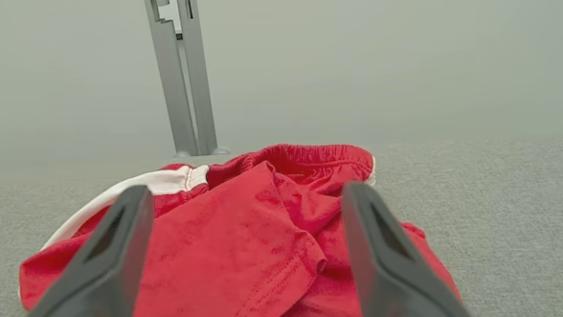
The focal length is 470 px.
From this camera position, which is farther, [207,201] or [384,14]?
[384,14]

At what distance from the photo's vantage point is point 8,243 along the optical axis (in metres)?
0.364

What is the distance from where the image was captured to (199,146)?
0.814 meters

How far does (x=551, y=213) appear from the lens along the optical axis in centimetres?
36.4

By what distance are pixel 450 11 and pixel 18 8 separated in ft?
2.181

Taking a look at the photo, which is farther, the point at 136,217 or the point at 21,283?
the point at 21,283

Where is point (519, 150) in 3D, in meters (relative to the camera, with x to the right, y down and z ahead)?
(0.219, -0.007, 0.462)

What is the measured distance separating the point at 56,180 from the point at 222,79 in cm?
36.1

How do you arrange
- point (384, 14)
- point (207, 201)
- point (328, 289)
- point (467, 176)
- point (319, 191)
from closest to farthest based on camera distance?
point (328, 289) → point (207, 201) → point (319, 191) → point (467, 176) → point (384, 14)

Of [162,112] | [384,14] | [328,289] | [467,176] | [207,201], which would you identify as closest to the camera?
[328,289]

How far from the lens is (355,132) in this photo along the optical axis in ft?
2.603

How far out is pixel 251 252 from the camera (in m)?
0.261

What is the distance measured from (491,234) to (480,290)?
0.063 m

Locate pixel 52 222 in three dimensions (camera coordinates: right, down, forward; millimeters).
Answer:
(-196, 55, 388)

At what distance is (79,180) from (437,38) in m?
0.546

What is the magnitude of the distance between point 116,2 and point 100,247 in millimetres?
713

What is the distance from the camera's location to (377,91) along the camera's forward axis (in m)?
0.765

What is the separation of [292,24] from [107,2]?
28.9 cm

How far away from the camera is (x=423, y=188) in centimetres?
40.7

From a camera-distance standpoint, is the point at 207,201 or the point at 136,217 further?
the point at 207,201

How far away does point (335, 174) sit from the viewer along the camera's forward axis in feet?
1.130

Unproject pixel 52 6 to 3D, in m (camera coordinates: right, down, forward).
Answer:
(-0.363, -0.243, 0.717)

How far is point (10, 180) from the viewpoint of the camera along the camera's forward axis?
0.482m
